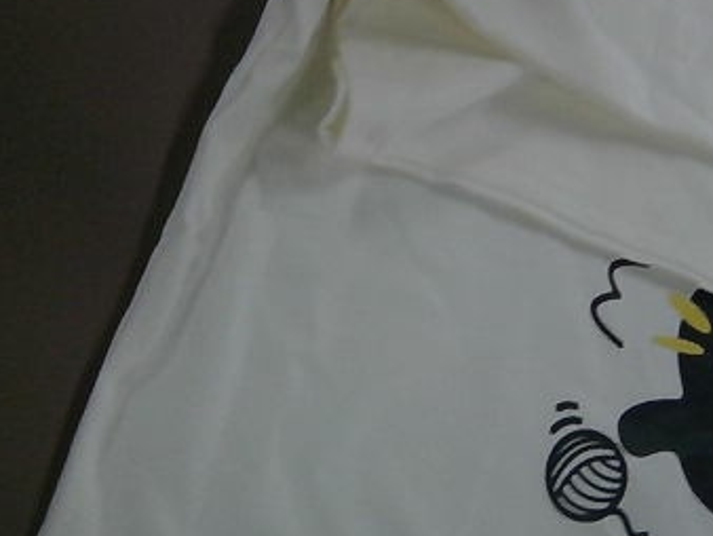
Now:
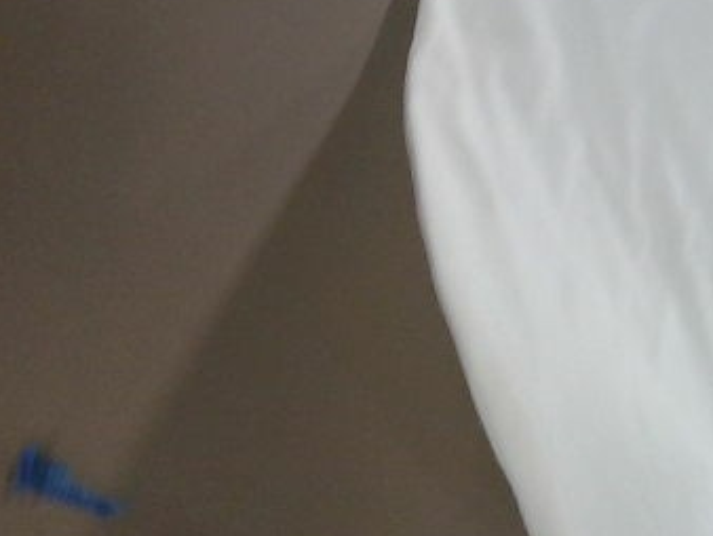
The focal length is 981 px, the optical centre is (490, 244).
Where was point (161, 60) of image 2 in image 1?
out of view
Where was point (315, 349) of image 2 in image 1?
out of view
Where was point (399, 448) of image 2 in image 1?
out of view
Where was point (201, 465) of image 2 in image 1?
out of view
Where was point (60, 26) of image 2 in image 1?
out of view
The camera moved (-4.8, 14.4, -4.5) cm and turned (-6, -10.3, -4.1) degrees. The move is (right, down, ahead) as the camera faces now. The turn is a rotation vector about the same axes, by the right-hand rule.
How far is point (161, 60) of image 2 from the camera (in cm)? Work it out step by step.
Same point in image 1: out of view, so can't triangulate
Depth by eye ≈ 30.1 cm
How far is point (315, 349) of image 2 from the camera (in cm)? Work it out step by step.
Same point in image 1: out of view, so can't triangulate
Depth by eye ≈ 31.2 cm
